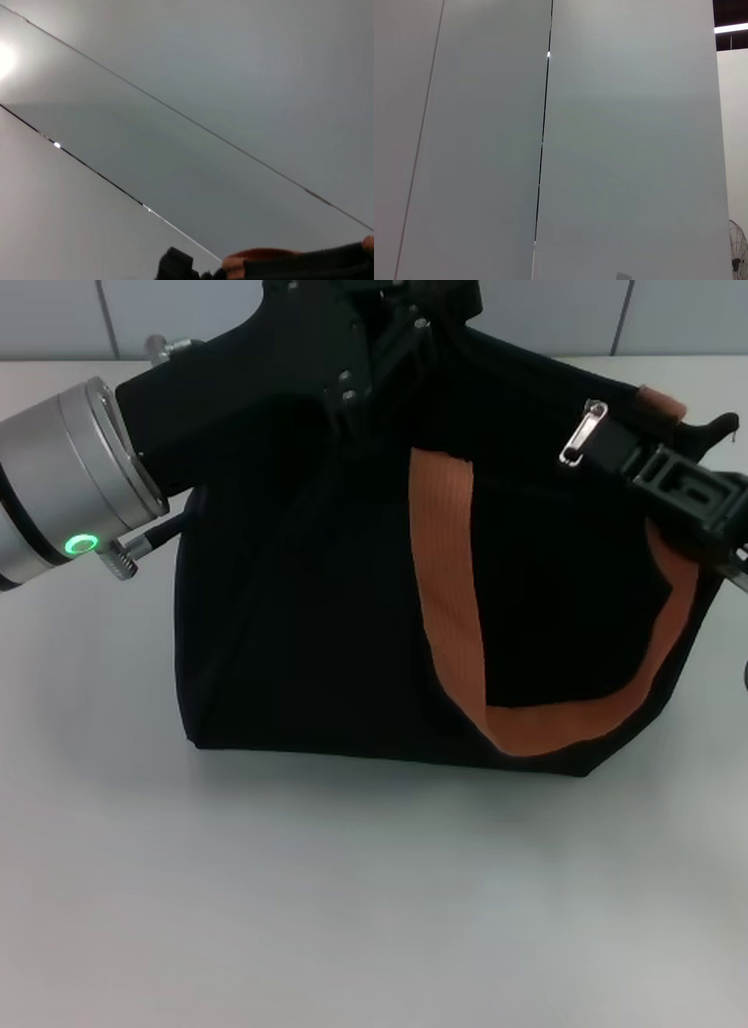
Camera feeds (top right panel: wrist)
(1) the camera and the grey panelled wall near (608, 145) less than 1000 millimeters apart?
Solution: yes
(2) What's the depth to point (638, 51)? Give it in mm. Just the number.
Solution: 860
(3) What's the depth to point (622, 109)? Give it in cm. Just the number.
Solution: 83.4
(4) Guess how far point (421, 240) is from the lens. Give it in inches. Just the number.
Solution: 18.6
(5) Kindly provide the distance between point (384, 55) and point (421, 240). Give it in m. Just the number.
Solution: 0.240
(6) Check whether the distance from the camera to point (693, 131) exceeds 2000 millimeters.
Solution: no
